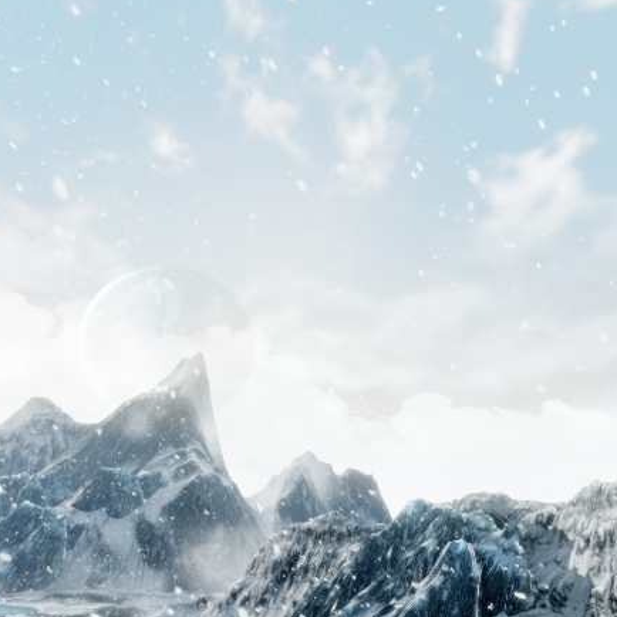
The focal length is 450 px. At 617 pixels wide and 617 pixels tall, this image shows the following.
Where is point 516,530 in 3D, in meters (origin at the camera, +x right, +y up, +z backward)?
(5.99, -6.62, -13.02)

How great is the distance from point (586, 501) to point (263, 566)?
12925 mm

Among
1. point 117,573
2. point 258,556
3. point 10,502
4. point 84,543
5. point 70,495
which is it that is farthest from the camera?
point 70,495

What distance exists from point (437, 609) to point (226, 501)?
36597mm

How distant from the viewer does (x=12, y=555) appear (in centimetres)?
2942

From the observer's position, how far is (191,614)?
17.3 meters

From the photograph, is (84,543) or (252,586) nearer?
(252,586)

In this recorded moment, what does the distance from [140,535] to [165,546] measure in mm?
2478

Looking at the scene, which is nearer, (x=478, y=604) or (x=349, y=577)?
(x=478, y=604)

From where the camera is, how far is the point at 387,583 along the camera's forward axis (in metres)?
12.6

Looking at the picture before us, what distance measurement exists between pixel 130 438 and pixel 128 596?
3363cm

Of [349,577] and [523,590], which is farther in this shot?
[349,577]

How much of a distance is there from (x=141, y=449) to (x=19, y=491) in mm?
14334

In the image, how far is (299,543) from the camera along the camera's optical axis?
18990 millimetres

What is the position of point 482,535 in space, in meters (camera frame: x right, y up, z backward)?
(5.20, -7.02, -13.46)

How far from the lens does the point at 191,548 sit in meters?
36.5

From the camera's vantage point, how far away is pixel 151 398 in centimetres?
6579

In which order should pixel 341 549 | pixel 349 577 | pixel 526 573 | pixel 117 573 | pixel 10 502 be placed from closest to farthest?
pixel 526 573
pixel 349 577
pixel 341 549
pixel 117 573
pixel 10 502

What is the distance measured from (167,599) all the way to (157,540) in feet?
28.1

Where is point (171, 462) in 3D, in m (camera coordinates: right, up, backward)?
(-15.92, -18.29, -49.70)

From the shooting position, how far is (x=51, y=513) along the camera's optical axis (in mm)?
34178

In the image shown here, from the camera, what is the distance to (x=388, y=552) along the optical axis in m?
13.7

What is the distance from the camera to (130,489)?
40.9 meters
